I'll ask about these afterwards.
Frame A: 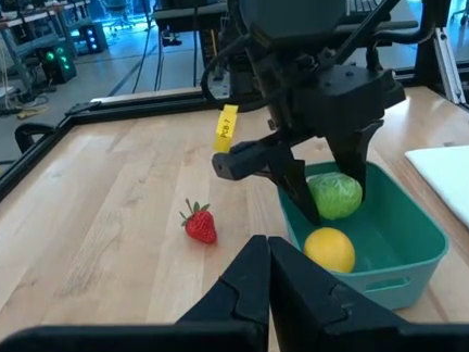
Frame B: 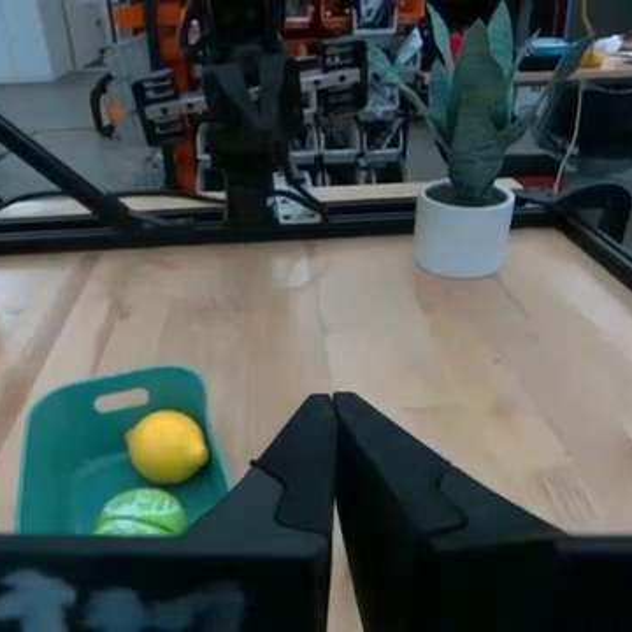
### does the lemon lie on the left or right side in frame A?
right

